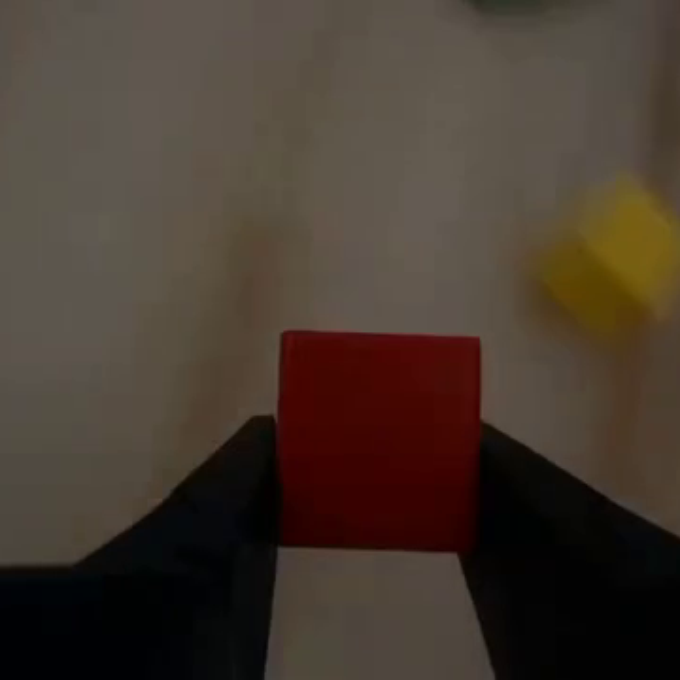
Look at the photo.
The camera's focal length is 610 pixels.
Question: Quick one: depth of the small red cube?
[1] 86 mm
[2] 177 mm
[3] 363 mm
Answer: 1

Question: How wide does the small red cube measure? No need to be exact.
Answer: 29 mm

